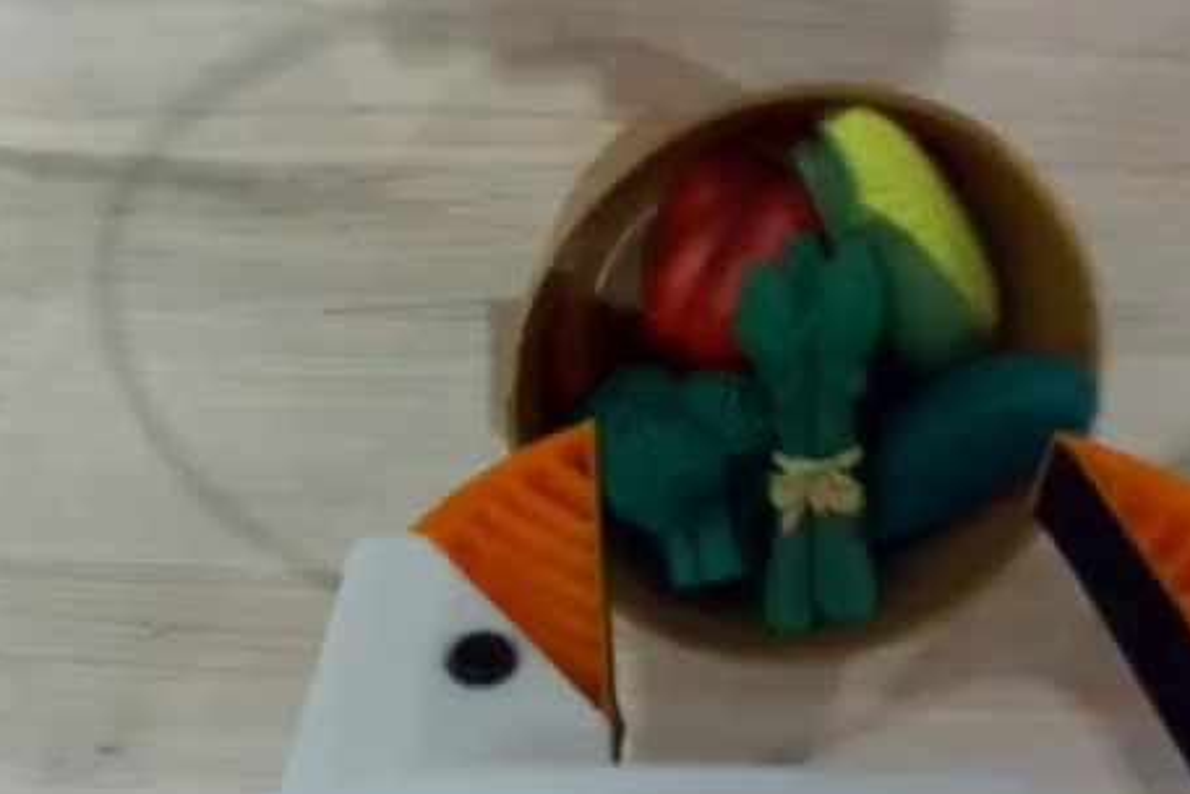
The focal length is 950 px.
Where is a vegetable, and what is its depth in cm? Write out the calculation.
Position in the image: (734, 205)
Opposite edges: (666, 344), (771, 161)
Span in pixels = √((771 - 666)² + (344 - 161)²) = 211 px
Physical span ≈ 5.3 cm
Depth = focal length × physical span / span in pixels = 950 × 5.3 / 211 = 23.9 cm
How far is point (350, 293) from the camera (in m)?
0.310
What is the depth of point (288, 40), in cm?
28.9
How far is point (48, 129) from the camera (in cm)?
29.5
